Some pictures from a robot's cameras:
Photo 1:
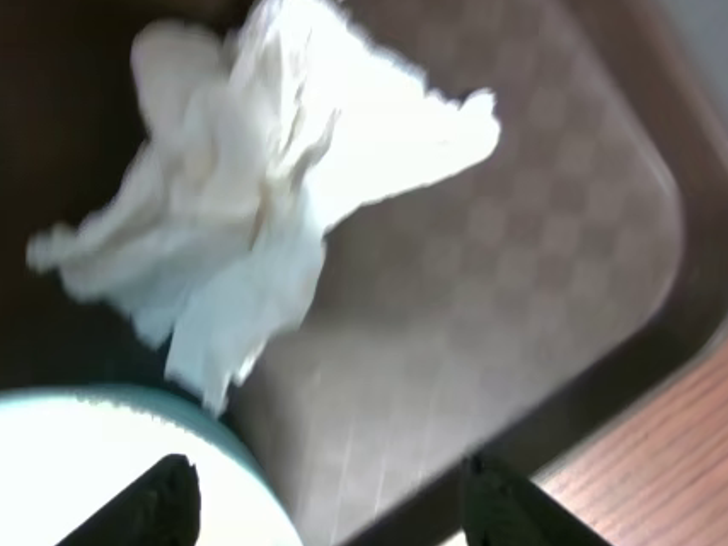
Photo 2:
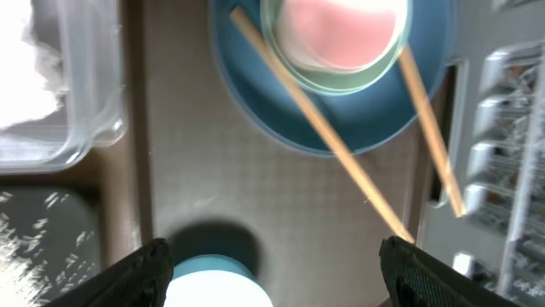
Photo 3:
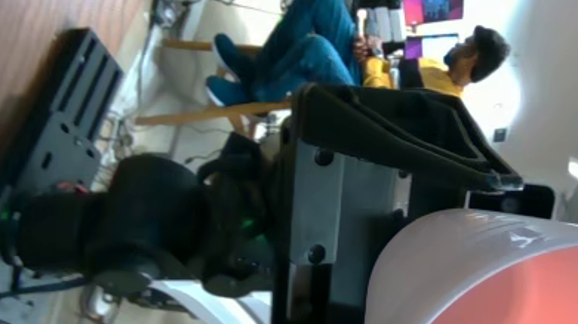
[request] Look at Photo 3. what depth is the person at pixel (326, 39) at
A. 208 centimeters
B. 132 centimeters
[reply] A. 208 centimeters
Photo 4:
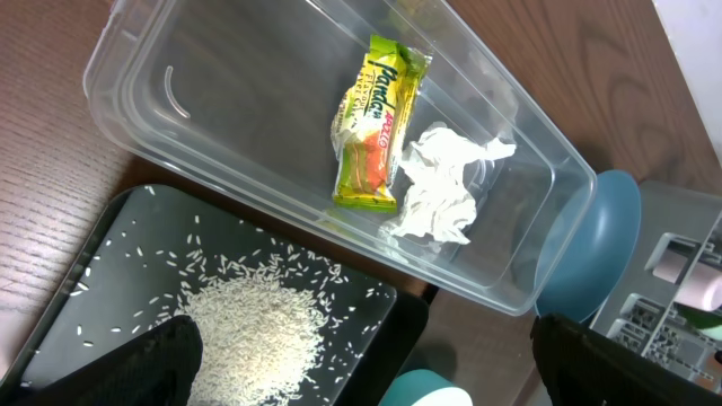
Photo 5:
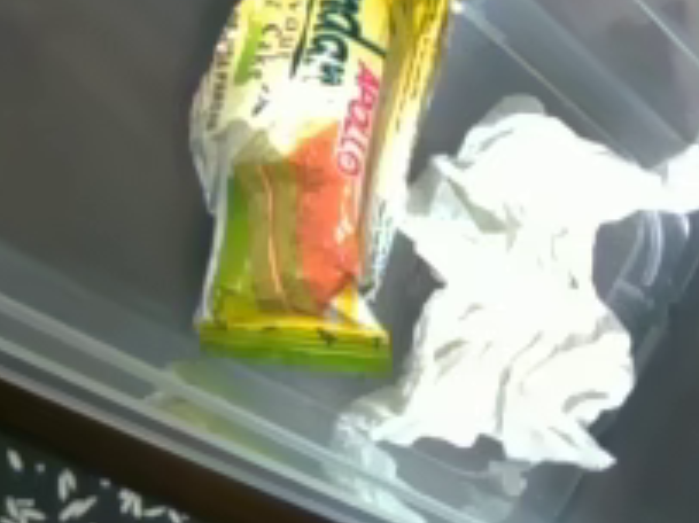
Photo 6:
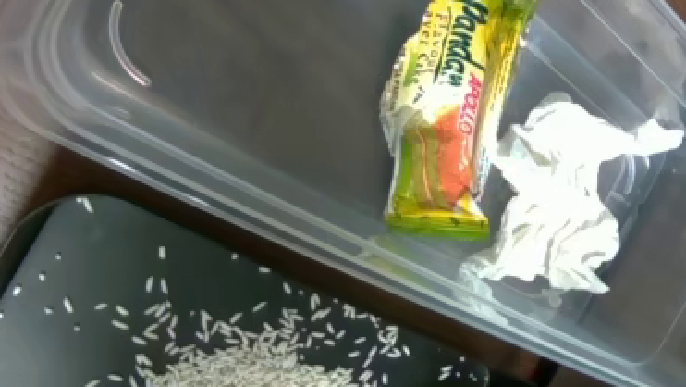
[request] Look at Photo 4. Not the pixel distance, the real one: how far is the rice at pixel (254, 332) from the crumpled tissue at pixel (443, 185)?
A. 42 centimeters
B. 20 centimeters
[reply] B. 20 centimeters
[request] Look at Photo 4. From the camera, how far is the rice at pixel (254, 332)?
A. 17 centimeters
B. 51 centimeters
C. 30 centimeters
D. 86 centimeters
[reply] C. 30 centimeters
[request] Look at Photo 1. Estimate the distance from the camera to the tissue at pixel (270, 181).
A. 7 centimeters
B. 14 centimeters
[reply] B. 14 centimeters
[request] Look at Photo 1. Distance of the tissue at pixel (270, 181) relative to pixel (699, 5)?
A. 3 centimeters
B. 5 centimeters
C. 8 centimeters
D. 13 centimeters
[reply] D. 13 centimeters
